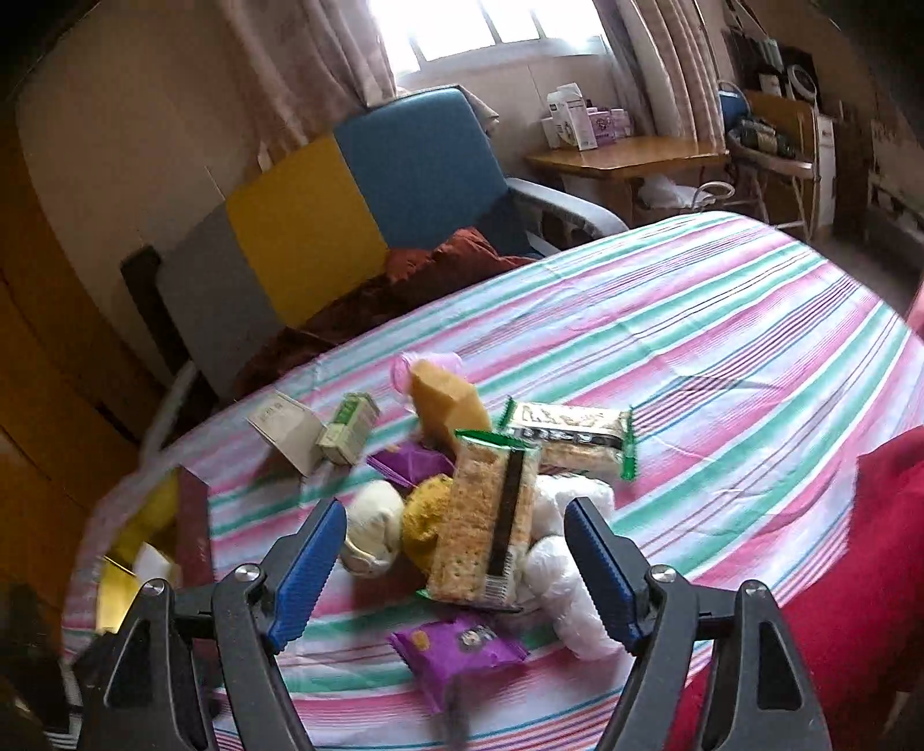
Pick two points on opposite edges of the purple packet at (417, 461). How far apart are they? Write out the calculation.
True span: about 5.1 cm
Opposite edges: (380, 473), (443, 454)
Span in the image = sqrt((443 - 380)^2 + (473 - 454)^2) = 66 px
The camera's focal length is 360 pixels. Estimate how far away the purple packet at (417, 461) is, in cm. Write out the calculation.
Distance = focal length * true span / span in the image = 360 * 5.1 / 66 = 27.8 cm
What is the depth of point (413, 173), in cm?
80.1
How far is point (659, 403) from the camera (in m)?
0.26
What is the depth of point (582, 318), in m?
0.36
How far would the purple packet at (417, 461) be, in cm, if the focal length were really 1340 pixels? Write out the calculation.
Distance = focal length * true span / span in the image = 1340 * 5.1 / 66 = 103.5 cm
